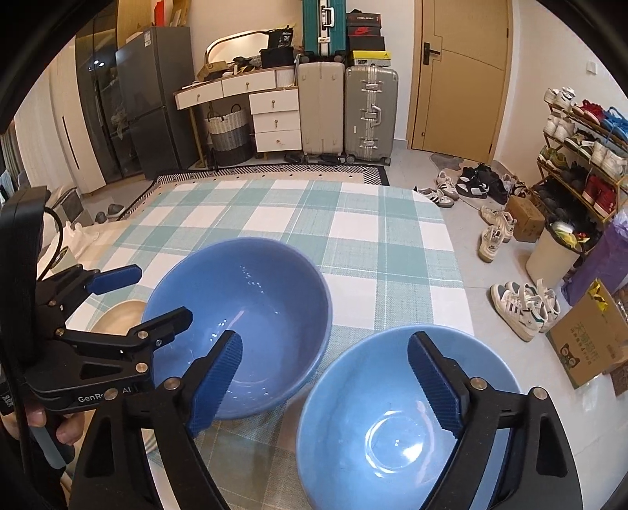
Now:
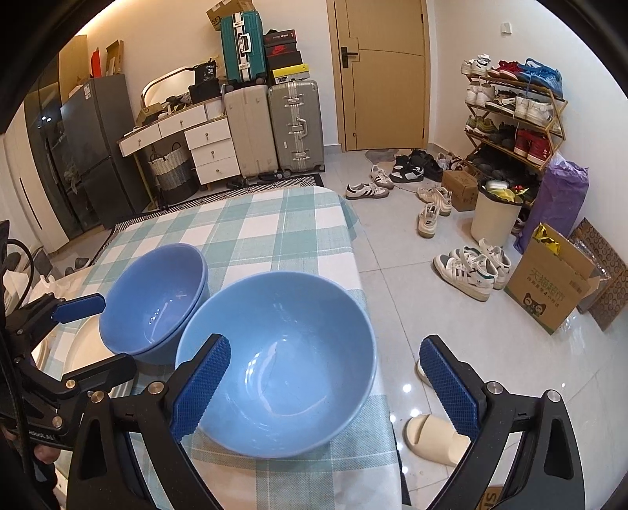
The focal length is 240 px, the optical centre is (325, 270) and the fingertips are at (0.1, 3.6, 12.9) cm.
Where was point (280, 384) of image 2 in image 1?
[390, 445]
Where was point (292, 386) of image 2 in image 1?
[402, 447]
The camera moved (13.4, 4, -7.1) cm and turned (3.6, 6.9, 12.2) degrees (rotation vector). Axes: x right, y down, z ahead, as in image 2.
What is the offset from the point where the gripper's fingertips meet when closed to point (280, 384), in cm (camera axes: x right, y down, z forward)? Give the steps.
Match in image 1: (390, 445)
Lens distortion: too large to triangulate
Depth ≈ 24.8 cm
Right of the camera ≈ -5.0 cm
Down from the camera ≈ 12.9 cm
Offset = (right, down, depth) - fingertips = (-5.0, 12.9, 24.8) - (0.1, 3.6, 12.9) = (-5.1, 9.3, 11.9) cm
Between the fingers? no
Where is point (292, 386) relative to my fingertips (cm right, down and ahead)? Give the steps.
Match in image 1: (402, 447)
Lens distortion: too large to triangulate
Depth ≈ 24.5 cm
Right of the camera ≈ -3.6 cm
Down from the camera ≈ 13.0 cm
Offset = (right, down, depth) - fingertips = (-3.6, 13.0, 24.5) - (0.1, 3.6, 12.9) = (-3.7, 9.4, 11.6) cm
Between the fingers? no
